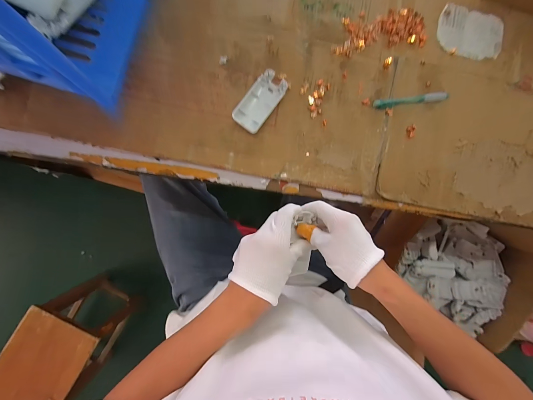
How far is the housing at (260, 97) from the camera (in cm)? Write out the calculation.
Edges: (284, 77), (245, 129)
True size across the view: about 10.3 cm
Apparent size = sqrt((284 - 245)^2 + (129 - 77)^2) = 65 px
Focal length: about 240 px
Depth = focal length * true size / apparent size = 240 * 10.3 / 65 = 38.0 cm
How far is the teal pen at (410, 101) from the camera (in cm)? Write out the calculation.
Edges: (372, 105), (448, 95)
True size across the view: about 12.7 cm
Apparent size = sqrt((448 - 372)^2 + (105 - 95)^2) = 77 px
Depth = focal length * true size / apparent size = 240 * 12.7 / 77 = 39.6 cm
